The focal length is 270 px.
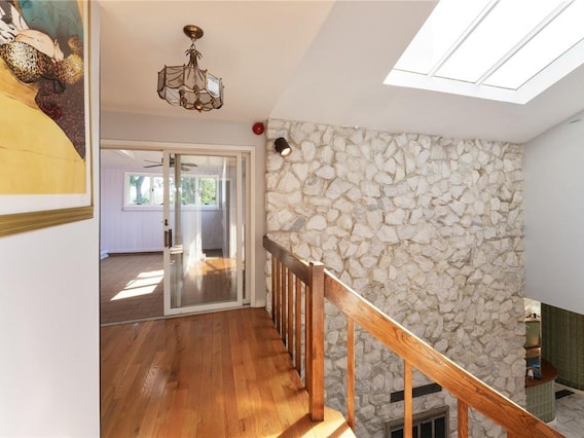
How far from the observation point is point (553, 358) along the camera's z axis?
5.70 meters

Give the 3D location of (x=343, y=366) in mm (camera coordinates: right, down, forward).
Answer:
(616, 1742, 3187)

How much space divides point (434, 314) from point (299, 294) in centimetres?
271

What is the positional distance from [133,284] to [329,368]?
3221mm

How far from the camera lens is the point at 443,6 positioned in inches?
89.0

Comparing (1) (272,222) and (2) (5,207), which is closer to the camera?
(2) (5,207)

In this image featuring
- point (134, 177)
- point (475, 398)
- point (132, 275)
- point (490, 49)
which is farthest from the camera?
point (134, 177)

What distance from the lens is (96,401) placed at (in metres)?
1.39

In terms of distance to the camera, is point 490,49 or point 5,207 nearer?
point 5,207

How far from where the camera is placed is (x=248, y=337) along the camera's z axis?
2460 mm

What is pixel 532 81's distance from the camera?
304 centimetres

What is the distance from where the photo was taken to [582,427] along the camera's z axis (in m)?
4.67

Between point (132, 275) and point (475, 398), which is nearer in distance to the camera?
point (475, 398)

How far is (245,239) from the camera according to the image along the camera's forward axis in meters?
3.21

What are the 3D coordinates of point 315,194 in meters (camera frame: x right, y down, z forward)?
(0.27, -0.28, 3.14)

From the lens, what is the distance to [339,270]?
3.22 m

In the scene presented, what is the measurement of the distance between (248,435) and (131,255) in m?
6.30

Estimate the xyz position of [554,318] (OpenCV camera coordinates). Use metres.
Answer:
(5.55, 2.10, 5.63)

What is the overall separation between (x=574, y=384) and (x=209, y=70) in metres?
8.44

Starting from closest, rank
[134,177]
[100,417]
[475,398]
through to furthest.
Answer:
[475,398]
[100,417]
[134,177]

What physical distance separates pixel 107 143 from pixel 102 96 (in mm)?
480

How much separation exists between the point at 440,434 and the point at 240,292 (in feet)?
11.1

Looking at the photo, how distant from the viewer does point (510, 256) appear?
408cm
